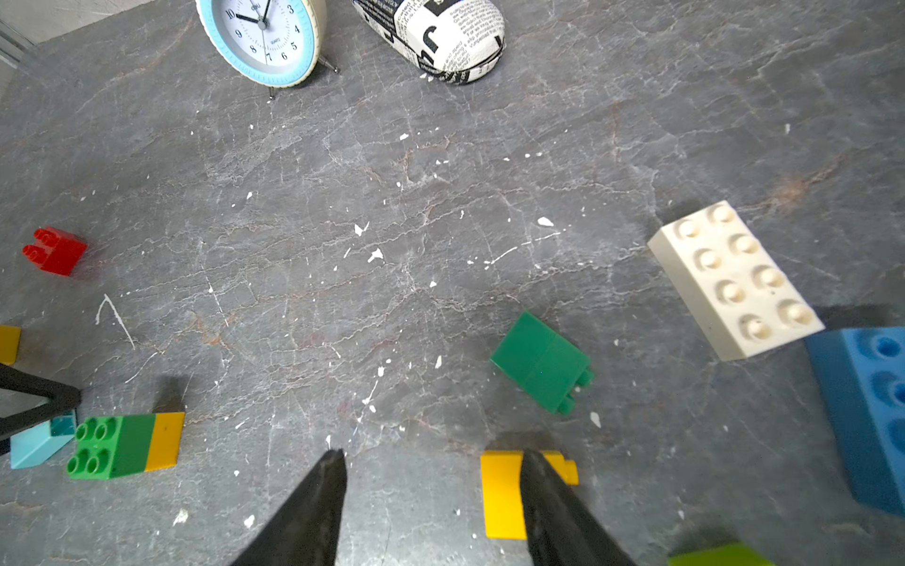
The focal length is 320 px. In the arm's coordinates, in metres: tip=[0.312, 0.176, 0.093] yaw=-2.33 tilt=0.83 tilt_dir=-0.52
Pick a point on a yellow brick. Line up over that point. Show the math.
Yellow brick: at (501, 495)
Where the gripper would land: (475, 438)
Gap right in the picture ≈ 0.014 m
Gap up in the picture ≈ -0.022 m
Picture right, in the arm's axes = (cos(yaw), sin(yaw)) = (cos(-2.33), sin(-2.33)) = (-0.688, -0.725)
Picture up, in the arm's axes = (-sin(yaw), cos(yaw)) = (0.725, -0.688)
Move = gap right × picture right + gap up × picture up = 0.014 × (-0.688, -0.725) + (-0.022) × (0.725, -0.688) = (-0.026, 0.005) m
New position = tip + move = (0.312, 0.176) + (-0.026, 0.005) = (0.286, 0.181) m
Length of the move = √((-0.026)² + 0.005²) = 0.026 m
Lined up before moving (within 0.02 m)? 0.026 ≥ 0.02, so no
